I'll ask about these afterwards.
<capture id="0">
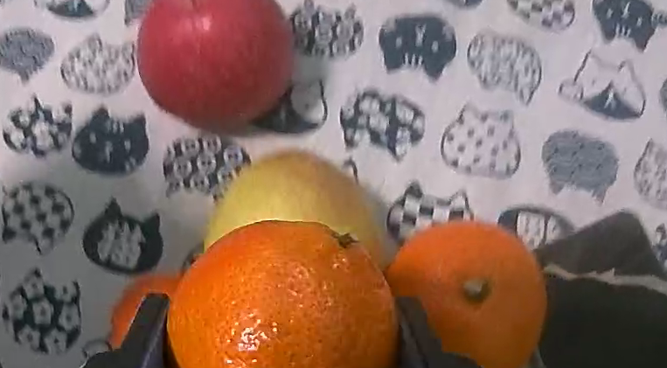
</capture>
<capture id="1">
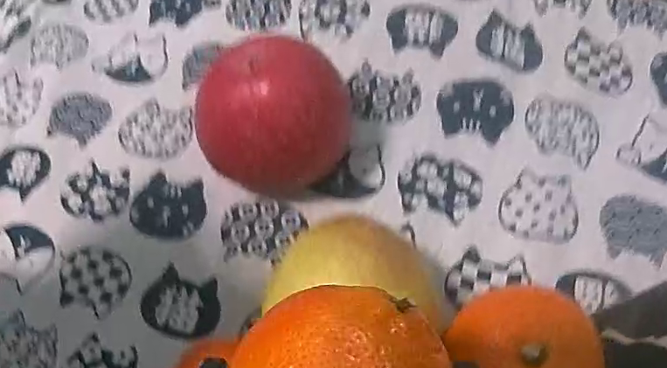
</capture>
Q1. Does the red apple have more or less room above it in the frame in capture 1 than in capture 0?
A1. more

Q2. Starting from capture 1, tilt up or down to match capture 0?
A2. down

